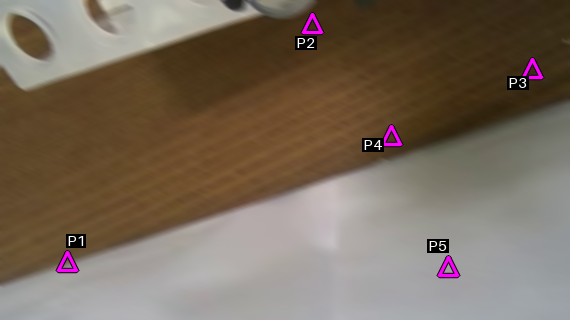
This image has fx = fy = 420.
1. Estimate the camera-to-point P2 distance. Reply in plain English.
Maybe 216 mm.
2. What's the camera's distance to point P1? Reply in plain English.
Close to 347 mm.
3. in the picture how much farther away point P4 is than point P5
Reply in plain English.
64 mm, approximately.
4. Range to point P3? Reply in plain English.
About 221 mm from the camera.
